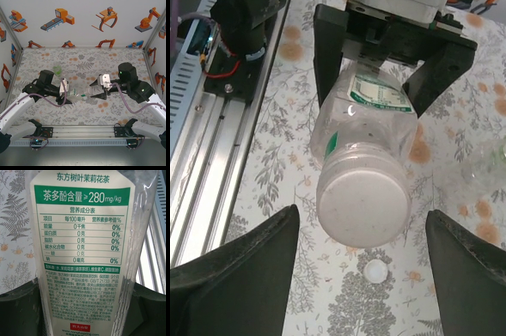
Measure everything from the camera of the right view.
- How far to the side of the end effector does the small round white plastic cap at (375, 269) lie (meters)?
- The side-to-side move that centers the gripper on the small round white plastic cap at (375, 269) is 0.015 meters to the right.
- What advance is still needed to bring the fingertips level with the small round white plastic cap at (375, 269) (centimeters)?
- The along-axis distance from the fingertips to the small round white plastic cap at (375, 269) works out to 11.5 centimeters.
